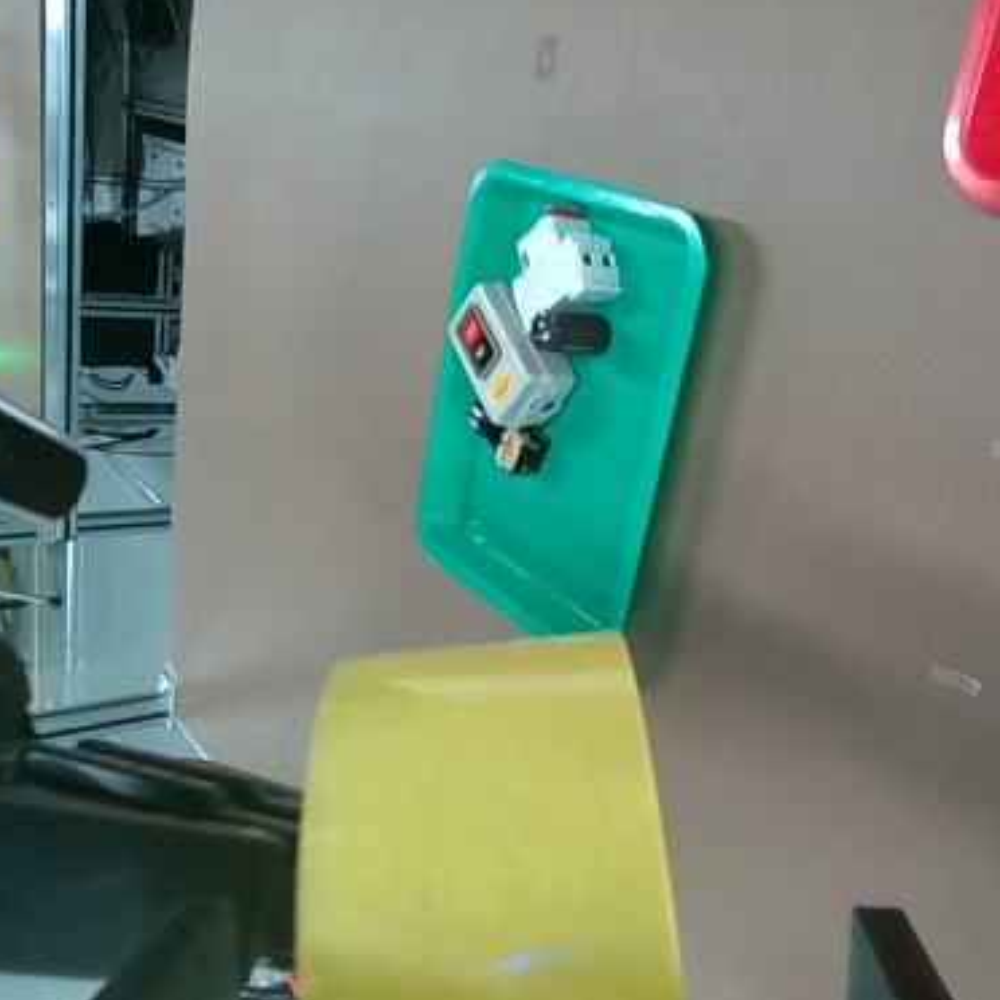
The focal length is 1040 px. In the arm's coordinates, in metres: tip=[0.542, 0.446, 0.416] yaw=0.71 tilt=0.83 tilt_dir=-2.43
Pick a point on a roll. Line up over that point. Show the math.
Roll: pixel (495, 909)
Where the gripper would land: (553, 928)
Gap right in the picture ≈ 0.017 m (measured in the arm's xy plane; from this camera angle, the point appears left of the landing spot)
Gap up in the picture ≈ 0.017 m
Picture right, in the arm's axes = (cos(yaw), sin(yaw)) = (cos(0.71), sin(0.71)) = (0.758, 0.652)
Picture up, in the arm's axes = (-sin(yaw), cos(yaw)) = (-0.652, 0.758)
Move = gap right · picture right + gap up · picture up = 0.017 · (0.758, 0.652) + 0.017 · (-0.652, 0.758) = (0.002, 0.024) m
New position = tip + move = (0.542, 0.446) + (0.002, 0.024) = (0.544, 0.470) m
Distance to move = √(0.002² + 0.024²) = 0.024 m
Already lined up (within 0.02 m)? 0.024 ≥ 0.02, so no
